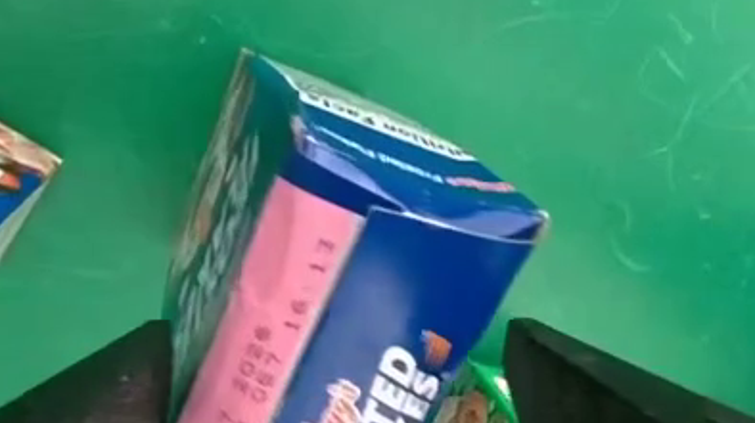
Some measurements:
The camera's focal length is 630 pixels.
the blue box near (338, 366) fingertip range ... 0.022 meters
